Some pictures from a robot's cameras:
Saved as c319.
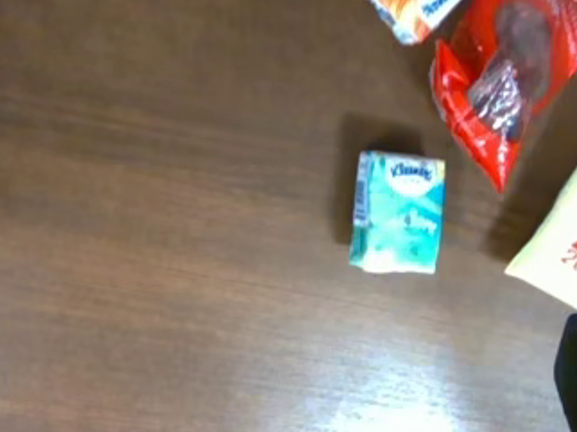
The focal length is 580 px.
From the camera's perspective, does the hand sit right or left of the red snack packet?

left

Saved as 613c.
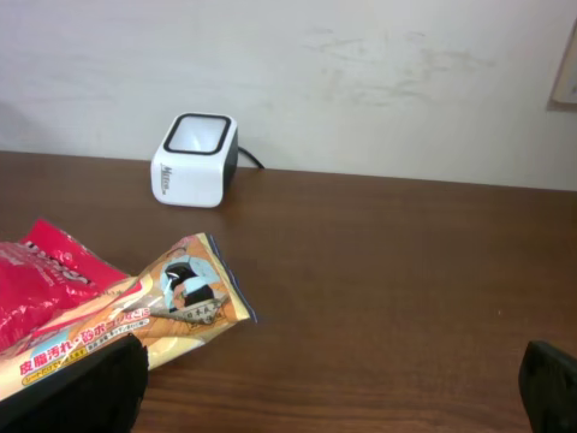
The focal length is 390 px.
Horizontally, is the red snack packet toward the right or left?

left

